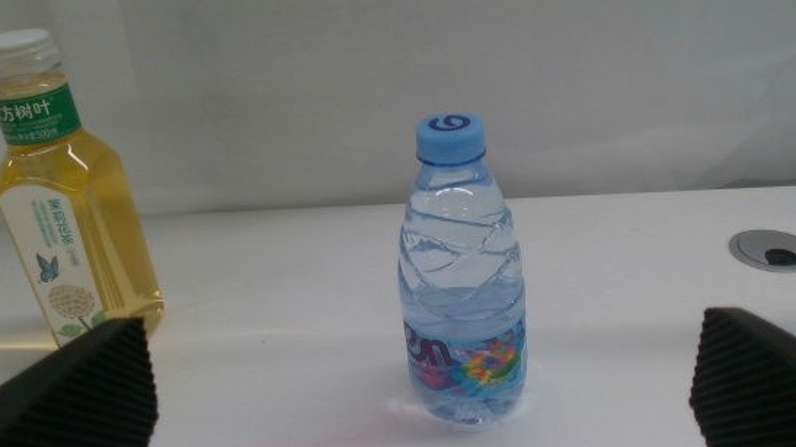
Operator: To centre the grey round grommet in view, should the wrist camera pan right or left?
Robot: right
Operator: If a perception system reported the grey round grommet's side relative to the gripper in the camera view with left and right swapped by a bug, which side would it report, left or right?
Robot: left
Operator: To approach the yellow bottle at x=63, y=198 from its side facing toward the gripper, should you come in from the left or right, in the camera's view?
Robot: right
